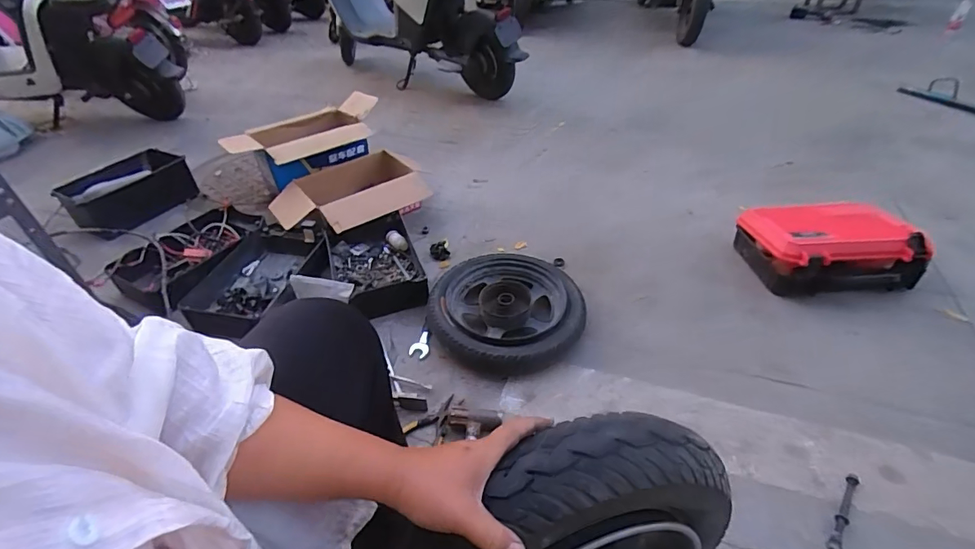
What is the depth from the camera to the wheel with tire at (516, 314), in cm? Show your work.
Edges: (426, 314), (586, 314)
Physical size across the view ≈ 36.3 cm
Size in the image = 586 - 426 = 160 px
Focal length ≈ 470 px
Distance from the camera = focal length * physical size / size in the image = 470 * 36.3 / 160 = 106.6 cm
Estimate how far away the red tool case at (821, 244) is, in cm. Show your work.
Edges: (738, 253), (932, 243)
Physical size across the view ≈ 48.4 cm
Size in the image = sqrt((932 - 738)^2 + (253 - 243)^2) = 194 px
Distance from the camera = focal length * physical size / size in the image = 470 * 48.4 / 194 = 117.3 cm
